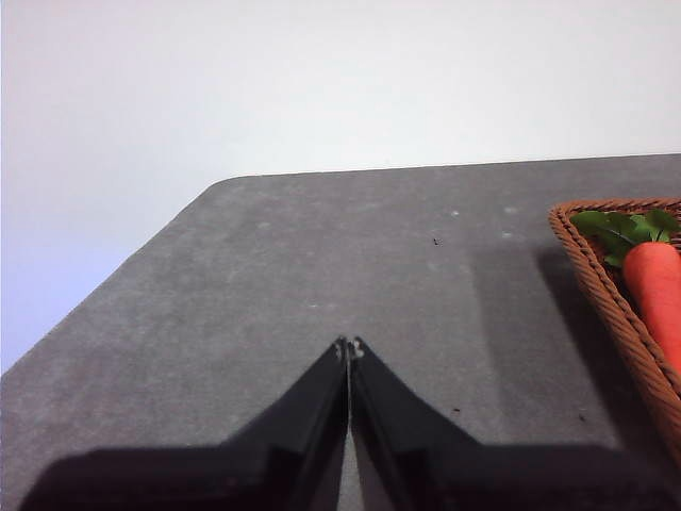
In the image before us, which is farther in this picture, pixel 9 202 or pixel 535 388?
pixel 9 202

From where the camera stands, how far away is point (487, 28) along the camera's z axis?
0.666 m

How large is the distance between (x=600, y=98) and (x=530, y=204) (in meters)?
0.240

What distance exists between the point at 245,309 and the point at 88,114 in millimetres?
542

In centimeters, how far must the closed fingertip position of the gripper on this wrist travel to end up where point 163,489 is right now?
8.4

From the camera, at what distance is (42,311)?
93.0 centimetres

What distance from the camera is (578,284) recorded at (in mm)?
416

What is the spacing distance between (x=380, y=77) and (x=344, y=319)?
44.3cm

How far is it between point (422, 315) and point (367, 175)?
0.398m

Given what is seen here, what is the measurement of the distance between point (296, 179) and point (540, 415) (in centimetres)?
55.7

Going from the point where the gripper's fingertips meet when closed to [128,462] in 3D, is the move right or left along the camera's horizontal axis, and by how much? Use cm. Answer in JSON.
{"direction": "left", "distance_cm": 2.5}

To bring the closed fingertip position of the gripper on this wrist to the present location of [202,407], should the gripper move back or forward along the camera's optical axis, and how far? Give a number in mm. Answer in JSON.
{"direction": "forward", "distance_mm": 188}

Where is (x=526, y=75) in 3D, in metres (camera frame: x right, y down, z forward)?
(0.251, -0.256, 0.688)

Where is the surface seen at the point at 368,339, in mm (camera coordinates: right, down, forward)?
(16, 64, 371)

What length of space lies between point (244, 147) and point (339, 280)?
40.1 cm

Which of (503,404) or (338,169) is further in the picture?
(338,169)

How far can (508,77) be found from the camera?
27.20 inches

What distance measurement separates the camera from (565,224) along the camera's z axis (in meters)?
0.386

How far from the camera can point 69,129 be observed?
0.780m

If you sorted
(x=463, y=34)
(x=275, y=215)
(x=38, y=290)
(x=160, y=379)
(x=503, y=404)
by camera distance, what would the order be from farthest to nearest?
(x=38, y=290), (x=463, y=34), (x=275, y=215), (x=160, y=379), (x=503, y=404)

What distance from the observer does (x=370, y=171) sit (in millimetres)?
765

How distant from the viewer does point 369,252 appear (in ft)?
1.654

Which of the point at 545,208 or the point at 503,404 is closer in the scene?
the point at 503,404

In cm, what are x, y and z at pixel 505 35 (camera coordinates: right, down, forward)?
(21.6, -30.3, 66.8)

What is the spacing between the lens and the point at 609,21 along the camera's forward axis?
0.649 m

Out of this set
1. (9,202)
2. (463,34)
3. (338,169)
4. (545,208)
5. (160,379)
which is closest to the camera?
(160,379)

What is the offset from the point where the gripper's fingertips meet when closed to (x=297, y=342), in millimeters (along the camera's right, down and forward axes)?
(-40, 40, 243)
